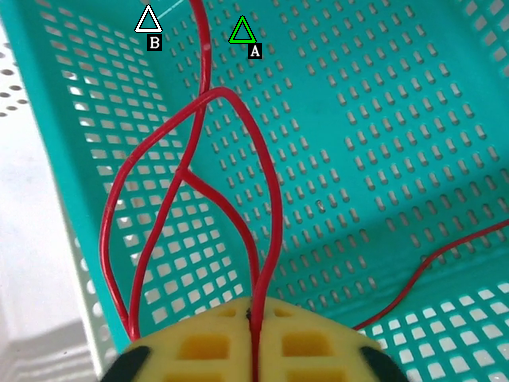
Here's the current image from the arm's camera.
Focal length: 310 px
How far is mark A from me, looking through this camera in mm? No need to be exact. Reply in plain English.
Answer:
Depth: 237 mm.
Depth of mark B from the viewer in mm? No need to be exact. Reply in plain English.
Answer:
Roughly 250 mm from the viewpoint.
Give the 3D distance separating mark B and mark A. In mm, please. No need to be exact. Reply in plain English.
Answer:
About 79 mm.
